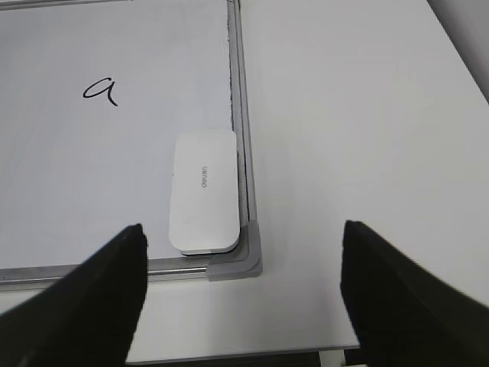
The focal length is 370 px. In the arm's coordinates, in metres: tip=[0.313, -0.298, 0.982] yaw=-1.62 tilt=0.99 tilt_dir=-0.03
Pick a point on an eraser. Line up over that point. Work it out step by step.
Eraser: at (204, 192)
Where the gripper would land: (246, 343)
Error right in the picture: about -0.035 m
Error up in the picture: about 0.120 m
Picture right, in the arm's axes = (cos(yaw), sin(yaw)) = (cos(-1.62), sin(-1.62)) = (-0.049, -0.999)
Picture up, in the arm's axes = (-sin(yaw), cos(yaw)) = (0.999, -0.049)
Move = error right * picture right + error up * picture up = -0.035 * (-0.049, -0.999) + 0.120 * (0.999, -0.049) = (0.122, 0.029) m
Target = tip + move = (0.313, -0.298) + (0.122, 0.029) = (0.435, -0.269) m
Distance to move = sqrt(0.122^2 + 0.029^2) = 0.125 m
Already lined up (within 0.02 m)? 0.125 >= 0.02, so no
